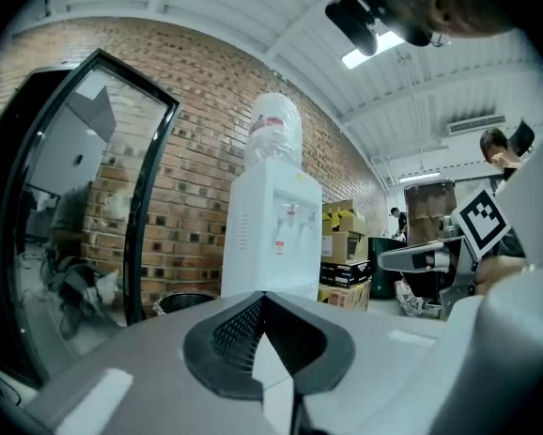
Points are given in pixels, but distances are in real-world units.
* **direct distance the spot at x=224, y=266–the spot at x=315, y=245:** 36.9 centimetres
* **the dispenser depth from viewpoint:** 41.8 centimetres
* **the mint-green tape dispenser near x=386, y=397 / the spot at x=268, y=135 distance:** Not found
